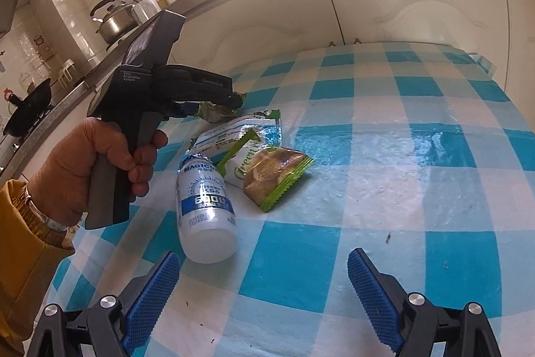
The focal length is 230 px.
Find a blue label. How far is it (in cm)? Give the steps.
Pixel: (215, 201)
Edge pixels: (180, 205), (230, 203)
Size in the image = sqrt((230 - 180)^2 + (205 - 203)^2) = 50 px
Actual size ≈ 3.4 cm
Distance from the camera = focal length * actual size / size in the image = 230 * 3.4 / 50 = 15.6 cm
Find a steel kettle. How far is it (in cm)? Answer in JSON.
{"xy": [113, 22], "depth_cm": 59.9}
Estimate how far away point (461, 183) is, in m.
0.125
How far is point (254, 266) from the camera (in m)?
0.148
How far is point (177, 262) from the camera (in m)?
0.109
